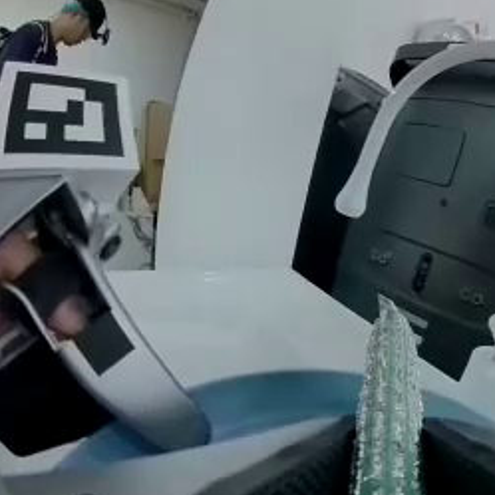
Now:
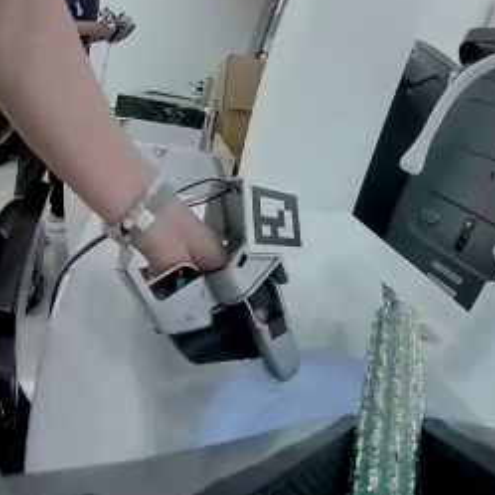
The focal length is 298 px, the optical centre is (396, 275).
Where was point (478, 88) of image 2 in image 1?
[414, 108]
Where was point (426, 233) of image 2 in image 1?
[379, 275]
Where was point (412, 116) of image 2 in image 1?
[348, 149]
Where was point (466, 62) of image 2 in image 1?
[398, 81]
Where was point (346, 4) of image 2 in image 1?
[261, 30]
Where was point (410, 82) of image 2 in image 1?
[340, 113]
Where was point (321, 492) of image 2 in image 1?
on the gripper
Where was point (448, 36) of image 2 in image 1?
[375, 66]
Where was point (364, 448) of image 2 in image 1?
on the gripper
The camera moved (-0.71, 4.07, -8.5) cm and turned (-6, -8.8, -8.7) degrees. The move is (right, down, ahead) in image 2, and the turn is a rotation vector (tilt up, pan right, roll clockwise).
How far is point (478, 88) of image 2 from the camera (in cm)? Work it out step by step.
Same point in image 1: (414, 108)
Lens distortion: too large to triangulate
Depth ≈ 65.6 cm
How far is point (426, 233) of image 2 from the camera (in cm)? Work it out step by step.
Same point in image 1: (379, 275)
Lens distortion: small
Without the rotation = (379, 275) rotated by (6, 8.8, 8.7) degrees = (427, 245)
Shift in y = 245 - 233 = 12 px
Pixels from centre = 245 - 275 = -30 px
Depth = (focal length * move down - pixels from centre * move ahead) / shift = (298 * 4.07 - (-30) * (-8.5)) / 12 = (1212.86 - 255) / 12 = 957.86 / 12 = 79.8 cm
